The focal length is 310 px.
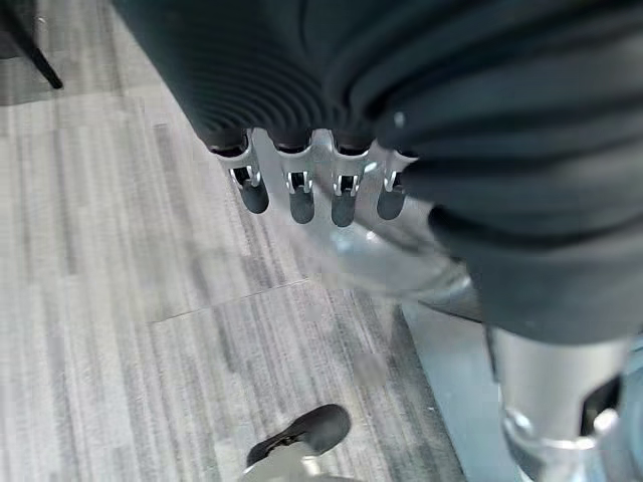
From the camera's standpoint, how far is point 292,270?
1.997 feet

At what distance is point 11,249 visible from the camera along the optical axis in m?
0.552

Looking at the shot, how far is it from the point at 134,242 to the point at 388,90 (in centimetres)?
64.1

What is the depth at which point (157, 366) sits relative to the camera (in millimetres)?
528

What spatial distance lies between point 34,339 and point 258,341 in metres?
0.362

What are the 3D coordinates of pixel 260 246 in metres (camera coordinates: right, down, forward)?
(-0.134, -0.026, 0.616)

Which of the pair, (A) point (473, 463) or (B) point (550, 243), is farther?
(A) point (473, 463)

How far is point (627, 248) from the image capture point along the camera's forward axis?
64 millimetres

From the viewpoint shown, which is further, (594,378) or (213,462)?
(213,462)

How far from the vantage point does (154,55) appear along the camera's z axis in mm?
70

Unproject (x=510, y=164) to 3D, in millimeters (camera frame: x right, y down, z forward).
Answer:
(39, -21, 68)

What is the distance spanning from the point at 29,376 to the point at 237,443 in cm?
34.9

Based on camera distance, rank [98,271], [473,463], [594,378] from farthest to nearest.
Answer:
[98,271]
[473,463]
[594,378]

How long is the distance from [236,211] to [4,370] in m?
0.452

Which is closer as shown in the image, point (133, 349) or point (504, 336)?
point (504, 336)

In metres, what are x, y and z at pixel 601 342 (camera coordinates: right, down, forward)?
(0.077, 0.023, 0.089)

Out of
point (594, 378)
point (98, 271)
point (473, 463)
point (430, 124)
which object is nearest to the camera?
point (430, 124)

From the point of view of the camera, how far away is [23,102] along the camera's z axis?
0.639 meters

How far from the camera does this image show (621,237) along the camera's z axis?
6.3cm

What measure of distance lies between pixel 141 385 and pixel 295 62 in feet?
1.953

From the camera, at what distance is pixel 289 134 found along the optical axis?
0.102 metres

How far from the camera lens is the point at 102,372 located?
0.515m

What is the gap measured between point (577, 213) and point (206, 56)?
0.083 m
